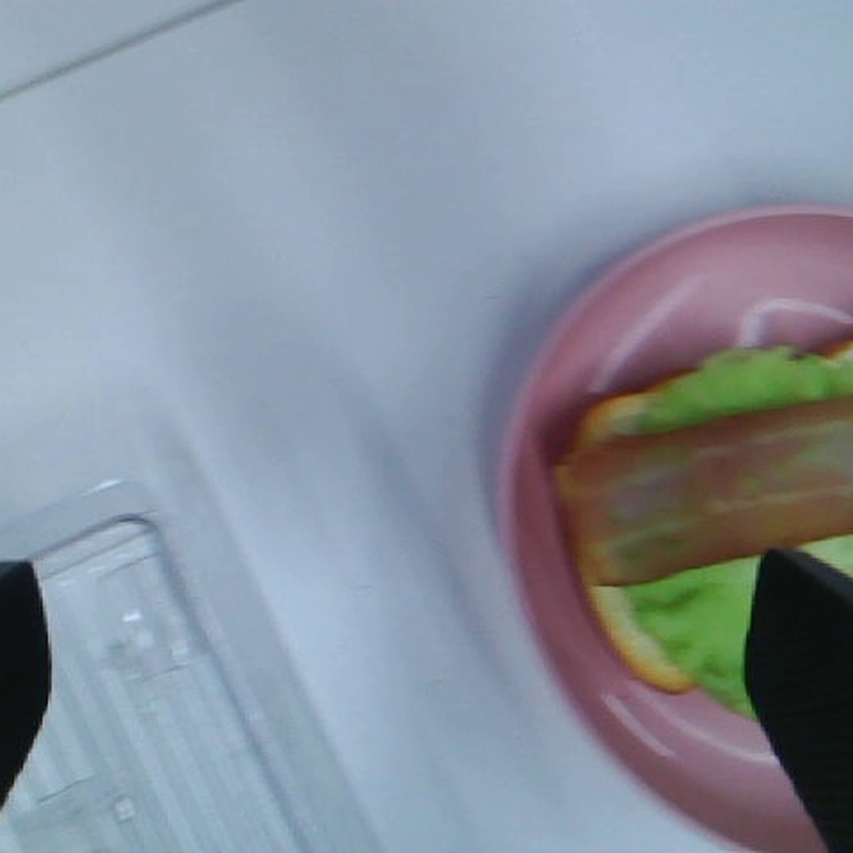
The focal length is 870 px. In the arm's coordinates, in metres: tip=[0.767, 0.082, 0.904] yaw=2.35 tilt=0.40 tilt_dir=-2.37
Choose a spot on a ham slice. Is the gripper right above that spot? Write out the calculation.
Ham slice: pixel (658, 505)
Where the gripper would land: (383, 498)
Error right in the image: about 0.085 m
Error up in the image: about 0.002 m
Image right, in the arm's axes = (cos(yaw), sin(yaw)) = (cos(2.35), sin(2.35)) = (-0.703, 0.711)
Image up, in the arm's axes = (-sin(yaw), cos(yaw)) = (-0.711, -0.703)
Move = error right * image right + error up * image up = 0.085 * (-0.703, 0.711) + 0.002 * (-0.711, -0.703) = (-0.061, 0.059) m
Target = tip + move = (0.767, 0.082) + (-0.061, 0.059) = (0.706, 0.141) m
Length of the move = sqrt((-0.061)^2 + 0.059^2) = 0.085 m
Lined up (within 0.02 m)? 0.085 >= 0.02, so no
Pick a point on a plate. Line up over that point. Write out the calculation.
Plate: pixel (809, 276)
Where the gripper would land: (383, 498)
Error right in the image: about 0.143 m
Error up in the image: about 0.078 m
Image right, in the arm's axes = (cos(yaw), sin(yaw)) = (cos(2.35), sin(2.35)) = (-0.703, 0.711)
Image up, in the arm's axes = (-sin(yaw), cos(yaw)) = (-0.711, -0.703)
Move = error right * image right + error up * image up = 0.143 * (-0.703, 0.711) + 0.078 * (-0.711, -0.703) = (-0.156, 0.047) m
Target = tip + move = (0.767, 0.082) + (-0.156, 0.047) = (0.611, 0.129) m
Length of the move = sqrt((-0.156)^2 + 0.047^2) = 0.163 m
Lined up before the move (within 0.02 m)? 0.163 >= 0.02, so no
